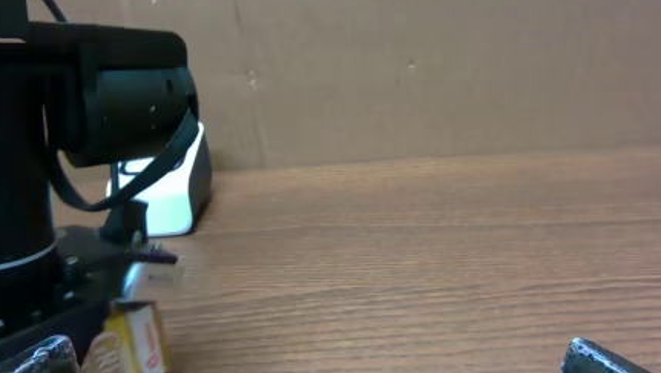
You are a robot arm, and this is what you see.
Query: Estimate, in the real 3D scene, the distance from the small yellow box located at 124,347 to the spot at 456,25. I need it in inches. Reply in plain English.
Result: The segment joining the small yellow box located at 124,347 and the spot at 456,25 has a length of 18.0 inches.
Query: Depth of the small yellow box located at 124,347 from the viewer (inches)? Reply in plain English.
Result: The z-distance from the camera to the small yellow box located at 124,347 is 11.6 inches.
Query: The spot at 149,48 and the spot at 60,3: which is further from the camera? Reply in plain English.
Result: Between the spot at 149,48 and the spot at 60,3, the object deeper in the scene is the spot at 60,3.
